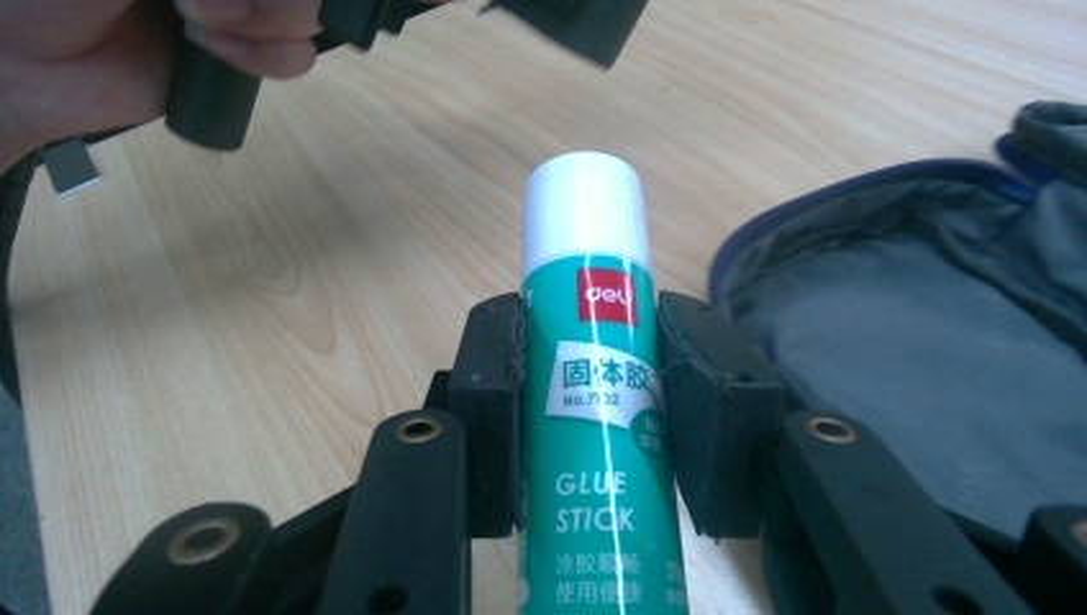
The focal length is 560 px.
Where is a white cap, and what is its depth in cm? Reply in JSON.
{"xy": [583, 196], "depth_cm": 11.1}
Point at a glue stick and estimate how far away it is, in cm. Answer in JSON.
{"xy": [601, 557], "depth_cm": 7.2}
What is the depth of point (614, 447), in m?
0.080
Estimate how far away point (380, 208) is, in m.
0.250
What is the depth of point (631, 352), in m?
0.089
